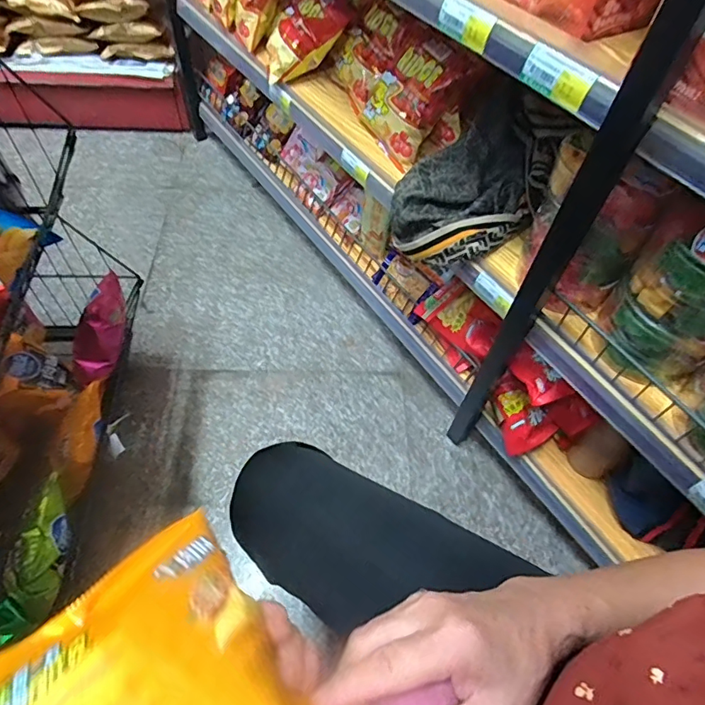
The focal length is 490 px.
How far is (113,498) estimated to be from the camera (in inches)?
35.66

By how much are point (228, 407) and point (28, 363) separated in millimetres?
358

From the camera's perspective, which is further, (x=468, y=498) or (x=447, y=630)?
(x=468, y=498)

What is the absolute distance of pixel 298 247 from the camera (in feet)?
4.22

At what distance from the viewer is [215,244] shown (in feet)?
4.18

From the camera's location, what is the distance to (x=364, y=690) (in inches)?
9.40

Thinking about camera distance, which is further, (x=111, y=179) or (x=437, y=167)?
(x=111, y=179)

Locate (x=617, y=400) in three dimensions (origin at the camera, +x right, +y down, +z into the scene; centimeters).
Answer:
(33.5, 6.1, 62.6)

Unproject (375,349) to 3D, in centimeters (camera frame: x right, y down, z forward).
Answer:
(5.1, -0.6, 111.0)

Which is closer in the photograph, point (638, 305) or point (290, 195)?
point (638, 305)

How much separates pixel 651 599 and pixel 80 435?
71.8cm

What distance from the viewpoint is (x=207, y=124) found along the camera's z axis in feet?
4.69

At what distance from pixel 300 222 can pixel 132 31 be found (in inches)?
28.59

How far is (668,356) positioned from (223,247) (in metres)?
1.01

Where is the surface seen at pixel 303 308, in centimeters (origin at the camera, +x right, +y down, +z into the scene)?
(-11.6, -10.4, 116.7)

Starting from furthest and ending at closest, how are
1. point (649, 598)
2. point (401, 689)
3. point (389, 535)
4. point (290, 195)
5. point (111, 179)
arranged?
point (111, 179) > point (290, 195) > point (389, 535) > point (649, 598) > point (401, 689)

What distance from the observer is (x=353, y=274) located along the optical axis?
109.2 cm

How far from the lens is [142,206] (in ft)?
4.38

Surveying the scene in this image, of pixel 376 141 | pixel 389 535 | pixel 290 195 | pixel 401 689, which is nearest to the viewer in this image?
pixel 401 689

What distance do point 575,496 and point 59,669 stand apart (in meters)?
0.79

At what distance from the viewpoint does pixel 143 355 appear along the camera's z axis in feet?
3.53

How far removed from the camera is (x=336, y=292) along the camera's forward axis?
120.9 cm

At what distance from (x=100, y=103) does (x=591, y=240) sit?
4.905 ft
